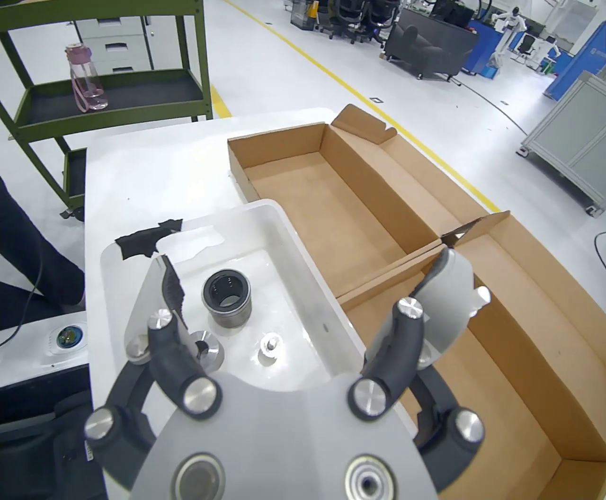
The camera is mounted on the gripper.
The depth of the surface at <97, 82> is 78.7 centimetres.
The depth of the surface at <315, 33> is 321.6 centimetres.
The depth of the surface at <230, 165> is 43.5 centimetres.
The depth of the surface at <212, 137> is 49.9 centimetres.
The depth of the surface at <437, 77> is 275.9 centimetres.
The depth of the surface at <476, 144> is 187.7 centimetres.
